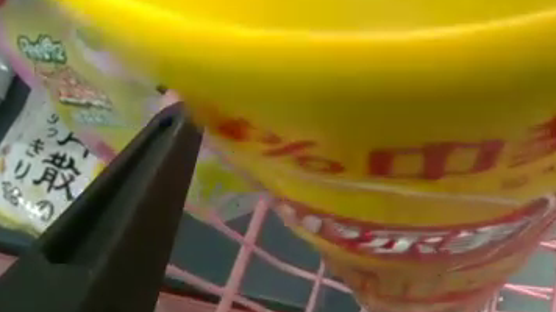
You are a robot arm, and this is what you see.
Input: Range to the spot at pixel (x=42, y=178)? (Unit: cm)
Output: 46.1 cm
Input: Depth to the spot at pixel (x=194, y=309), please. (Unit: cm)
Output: 39.2 cm
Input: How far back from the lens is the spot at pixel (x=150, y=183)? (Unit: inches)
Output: 3.8 in
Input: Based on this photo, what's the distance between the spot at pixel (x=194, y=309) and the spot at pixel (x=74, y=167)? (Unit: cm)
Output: 16.0 cm
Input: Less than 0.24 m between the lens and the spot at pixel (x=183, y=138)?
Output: yes
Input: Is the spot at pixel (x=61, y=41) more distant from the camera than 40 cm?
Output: no
